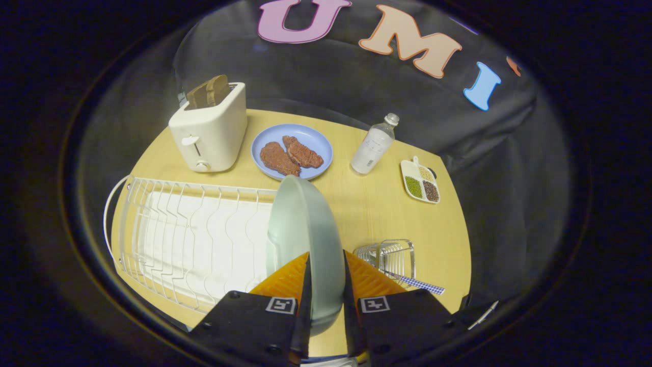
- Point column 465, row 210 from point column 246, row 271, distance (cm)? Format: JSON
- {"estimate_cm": 109.0}
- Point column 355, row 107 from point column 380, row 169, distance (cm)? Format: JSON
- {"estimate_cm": 33.2}
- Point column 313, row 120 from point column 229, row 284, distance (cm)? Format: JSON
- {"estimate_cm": 57.0}
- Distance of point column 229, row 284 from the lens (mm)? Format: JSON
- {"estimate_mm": 204}
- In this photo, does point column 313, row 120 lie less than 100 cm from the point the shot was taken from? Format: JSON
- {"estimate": true}
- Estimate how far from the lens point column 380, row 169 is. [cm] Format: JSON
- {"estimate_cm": 46.7}
